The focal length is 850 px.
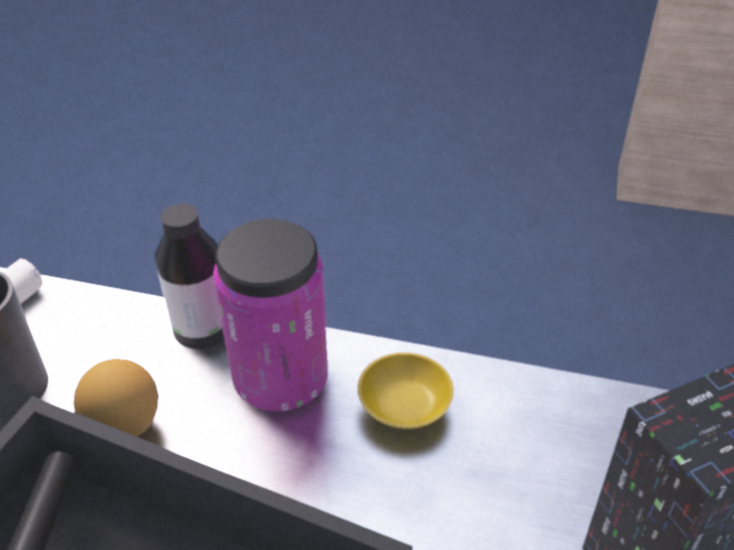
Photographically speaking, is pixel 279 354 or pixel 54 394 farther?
pixel 54 394

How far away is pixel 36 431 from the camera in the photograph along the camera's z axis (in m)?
0.62

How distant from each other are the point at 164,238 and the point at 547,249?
166.3 cm

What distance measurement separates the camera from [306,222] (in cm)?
231.4

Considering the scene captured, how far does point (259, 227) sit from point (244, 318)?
0.07 metres

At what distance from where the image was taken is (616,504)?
0.55 meters

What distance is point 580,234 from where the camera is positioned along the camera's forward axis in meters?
2.27

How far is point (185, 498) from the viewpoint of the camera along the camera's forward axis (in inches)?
23.48

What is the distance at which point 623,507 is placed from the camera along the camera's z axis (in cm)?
54.1

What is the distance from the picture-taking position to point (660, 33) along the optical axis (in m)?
2.03

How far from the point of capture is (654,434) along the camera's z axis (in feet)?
1.60

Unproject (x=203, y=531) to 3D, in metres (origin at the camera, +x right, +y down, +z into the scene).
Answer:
(-0.119, 0.188, 0.616)

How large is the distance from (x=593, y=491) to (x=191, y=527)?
30.1 centimetres

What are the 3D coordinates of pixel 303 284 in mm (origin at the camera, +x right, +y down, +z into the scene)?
(-47, 7, 617)

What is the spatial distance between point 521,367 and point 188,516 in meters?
0.30
